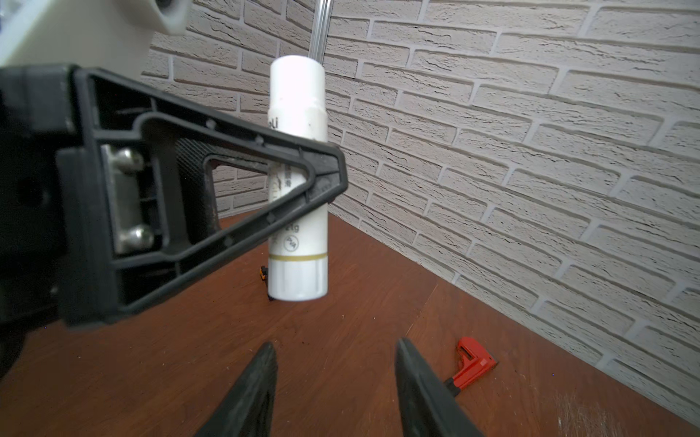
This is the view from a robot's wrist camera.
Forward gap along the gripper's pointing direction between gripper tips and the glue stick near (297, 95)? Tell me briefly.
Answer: Looks like 4.4 cm.
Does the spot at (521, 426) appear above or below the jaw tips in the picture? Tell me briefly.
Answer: The spot at (521, 426) appears below the jaw tips in the picture.
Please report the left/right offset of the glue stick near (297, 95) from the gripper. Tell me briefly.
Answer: Just about 1.3 cm left.
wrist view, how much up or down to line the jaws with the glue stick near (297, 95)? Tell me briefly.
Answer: Approximately 8.3 cm up.
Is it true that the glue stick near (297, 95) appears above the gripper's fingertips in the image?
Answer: Yes.
